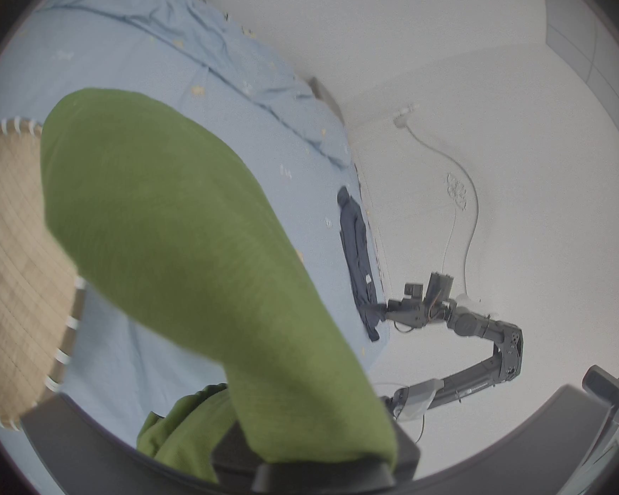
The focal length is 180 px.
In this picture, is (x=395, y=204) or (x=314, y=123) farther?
(x=395, y=204)

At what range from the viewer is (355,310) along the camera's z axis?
63.4 cm

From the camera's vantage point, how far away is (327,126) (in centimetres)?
72.6

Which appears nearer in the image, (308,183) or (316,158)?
(308,183)

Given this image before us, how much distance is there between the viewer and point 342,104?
57.67 inches

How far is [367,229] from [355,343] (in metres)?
0.643

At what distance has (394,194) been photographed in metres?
1.042

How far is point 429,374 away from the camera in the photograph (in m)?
0.770

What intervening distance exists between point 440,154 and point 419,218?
429 millimetres

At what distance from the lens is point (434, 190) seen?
0.898 metres

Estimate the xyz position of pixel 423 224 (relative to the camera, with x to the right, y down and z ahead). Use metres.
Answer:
(0.638, -0.132, 0.925)

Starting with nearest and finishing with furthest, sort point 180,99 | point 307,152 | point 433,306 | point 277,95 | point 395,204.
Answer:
point 180,99 → point 433,306 → point 277,95 → point 307,152 → point 395,204

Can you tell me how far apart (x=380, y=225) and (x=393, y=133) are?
26.02 inches

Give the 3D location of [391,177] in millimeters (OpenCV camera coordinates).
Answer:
(517, -444, 1063)

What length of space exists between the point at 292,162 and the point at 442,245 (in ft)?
2.841

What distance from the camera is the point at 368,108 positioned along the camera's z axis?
128.7 cm

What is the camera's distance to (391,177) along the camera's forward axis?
1061 mm

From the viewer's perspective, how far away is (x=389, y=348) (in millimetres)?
932

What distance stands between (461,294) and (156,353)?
114.7 centimetres

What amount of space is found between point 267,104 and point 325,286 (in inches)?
22.88

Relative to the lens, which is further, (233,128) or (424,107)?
(424,107)

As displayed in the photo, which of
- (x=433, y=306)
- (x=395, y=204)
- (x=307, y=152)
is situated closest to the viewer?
(x=433, y=306)

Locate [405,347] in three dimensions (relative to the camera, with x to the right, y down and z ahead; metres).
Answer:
(0.539, 0.570, 0.884)
